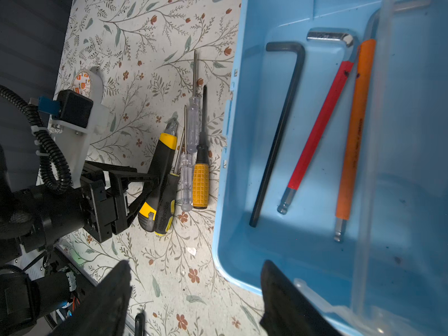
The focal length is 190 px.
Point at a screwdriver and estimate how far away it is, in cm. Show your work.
Location: (200, 179)
Edges: (200, 209), (203, 90)
Apparent span = sqrt((203 - 200)^2 + (209 - 90)^2) = 119 px
Physical span: about 15.8 cm
Depth = focal length * physical span / apparent span = 190 * 15.8 / 119 = 25.2 cm
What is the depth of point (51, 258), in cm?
43.4
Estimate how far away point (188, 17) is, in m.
0.300
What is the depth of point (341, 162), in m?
0.184
